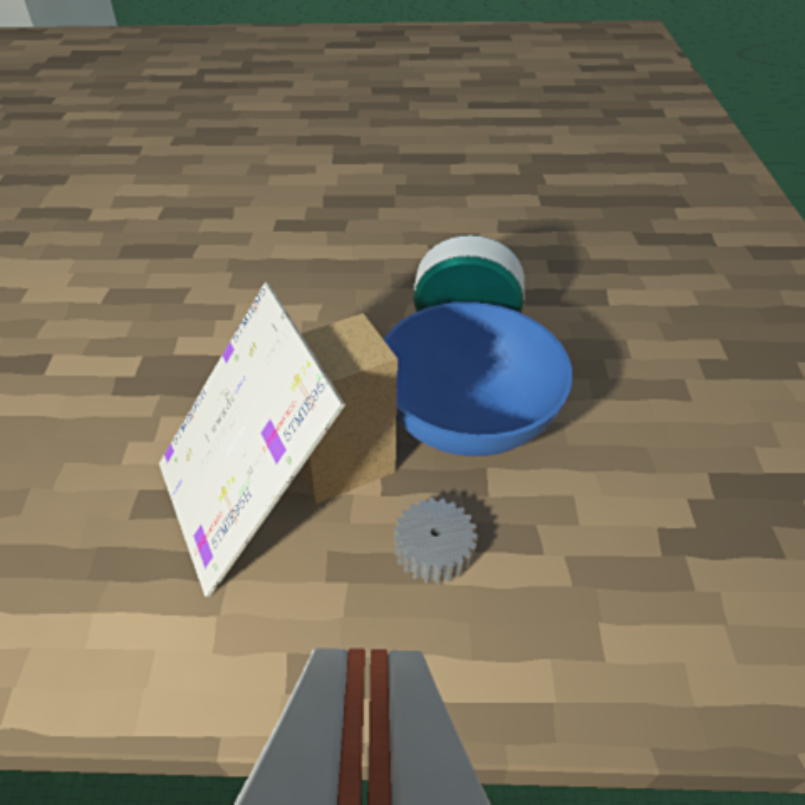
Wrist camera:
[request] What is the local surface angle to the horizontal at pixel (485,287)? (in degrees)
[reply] Approximately 90°.
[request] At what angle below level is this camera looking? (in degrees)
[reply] Approximately 47°.
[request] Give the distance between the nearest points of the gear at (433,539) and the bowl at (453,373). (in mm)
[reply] Approximately 32 mm.
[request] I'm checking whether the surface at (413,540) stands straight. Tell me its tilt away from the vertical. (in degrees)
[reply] Approximately 90°.
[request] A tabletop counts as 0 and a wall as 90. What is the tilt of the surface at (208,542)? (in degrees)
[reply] Approximately 52°.
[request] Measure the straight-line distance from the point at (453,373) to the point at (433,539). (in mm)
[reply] Approximately 157 mm.
